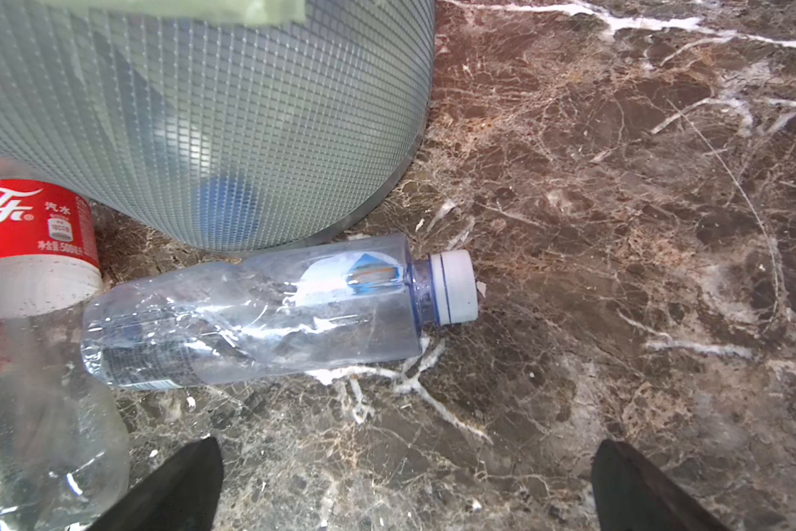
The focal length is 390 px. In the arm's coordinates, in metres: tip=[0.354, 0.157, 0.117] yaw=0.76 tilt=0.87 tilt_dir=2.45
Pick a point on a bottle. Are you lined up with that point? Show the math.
Bottle: at (334, 304)
Spot straight below the gripper: (429, 439)
Offset right in the picture ≈ -0.035 m
Offset up in the picture ≈ 0.051 m
Picture right, in the arm's axes = (cos(yaw), sin(yaw)) = (cos(0.76), sin(0.76)) = (0.725, 0.689)
Picture up, in the arm's axes = (-sin(yaw), cos(yaw)) = (-0.689, 0.725)
Move = offset right * picture right + offset up * picture up = -0.035 * (0.725, 0.689) + 0.051 * (-0.689, 0.725) = (-0.061, 0.013) m
New position = tip + move = (0.354, 0.157) + (-0.061, 0.013) = (0.293, 0.170) m
Length of the move = sqrt((-0.061)^2 + 0.013^2) = 0.062 m
Lined up (within 0.02 m)? 0.062 >= 0.02, so no
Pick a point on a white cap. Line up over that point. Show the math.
White cap: at (452, 266)
Spot straight below the gripper: (429, 439)
Offset right in the picture ≈ 0.015 m
Offset up in the picture ≈ 0.067 m
Picture right, in the arm's axes = (cos(yaw), sin(yaw)) = (cos(0.76), sin(0.76)) = (0.725, 0.689)
Picture up, in the arm's axes = (-sin(yaw), cos(yaw)) = (-0.689, 0.725)
Move = offset right * picture right + offset up * picture up = 0.015 * (0.725, 0.689) + 0.067 * (-0.689, 0.725) = (-0.035, 0.059) m
New position = tip + move = (0.354, 0.157) + (-0.035, 0.059) = (0.319, 0.216) m
Length of the move = sqrt((-0.035)^2 + 0.059^2) = 0.069 m
Already lined up (within 0.02 m)? 0.069 >= 0.02, so no
